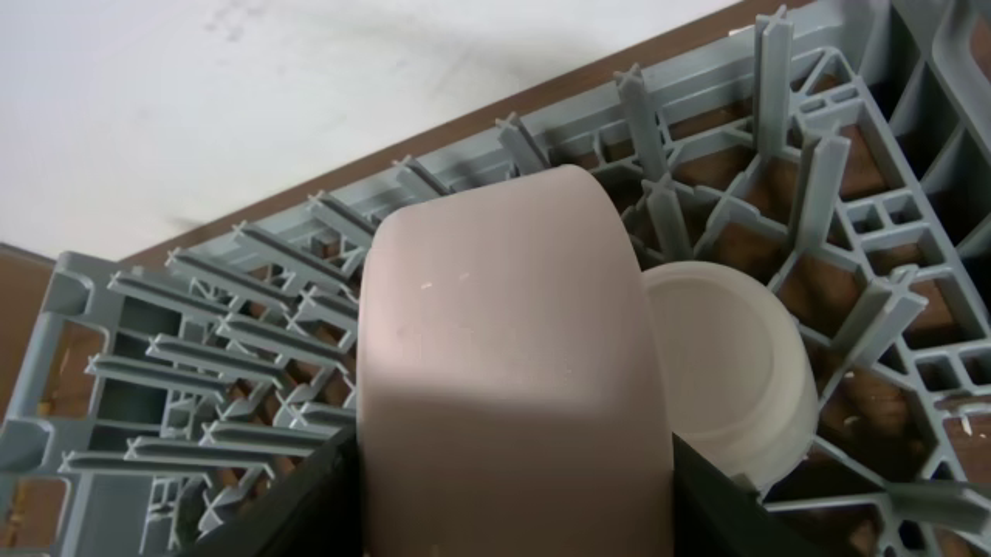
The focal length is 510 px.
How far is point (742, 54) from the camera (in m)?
0.25
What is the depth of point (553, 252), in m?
0.09
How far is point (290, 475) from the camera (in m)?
0.08
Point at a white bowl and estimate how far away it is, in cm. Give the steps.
Pixel: (731, 350)
Edge pixels: (716, 265), (758, 487)
Size in the image = √((758 − 716)² + (487 − 265)²) = 226 px
Actual size ≈ 5.9 cm
Depth = focal length × actual size ÷ size in the image = 510 × 5.9 ÷ 226 = 13.3 cm
